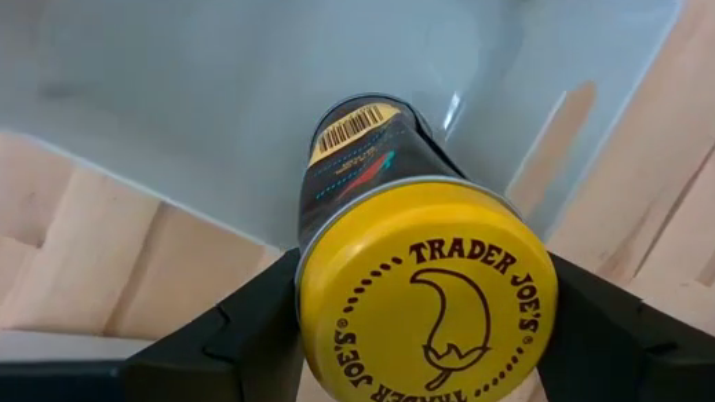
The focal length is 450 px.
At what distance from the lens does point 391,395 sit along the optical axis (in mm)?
81

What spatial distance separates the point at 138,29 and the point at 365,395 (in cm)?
16.8

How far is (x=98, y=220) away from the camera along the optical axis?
199 mm

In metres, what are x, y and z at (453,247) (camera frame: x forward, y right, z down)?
(0.071, 0.015, 0.007)

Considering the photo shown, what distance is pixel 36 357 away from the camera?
18.6 cm

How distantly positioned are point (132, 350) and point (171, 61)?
0.128 meters

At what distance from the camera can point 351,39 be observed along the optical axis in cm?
18.7

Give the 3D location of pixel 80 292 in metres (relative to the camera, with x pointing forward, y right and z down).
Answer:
(0.205, -0.125, 0.041)

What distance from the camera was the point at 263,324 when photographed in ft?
0.232

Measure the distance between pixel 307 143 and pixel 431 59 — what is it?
65mm

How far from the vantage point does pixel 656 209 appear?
8.62 inches

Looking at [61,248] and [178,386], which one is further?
[61,248]

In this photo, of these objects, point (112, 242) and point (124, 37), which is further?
point (112, 242)

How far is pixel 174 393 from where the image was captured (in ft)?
0.151

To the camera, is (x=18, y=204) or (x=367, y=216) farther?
(x=18, y=204)

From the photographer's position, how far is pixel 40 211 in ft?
0.642

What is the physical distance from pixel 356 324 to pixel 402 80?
0.140m
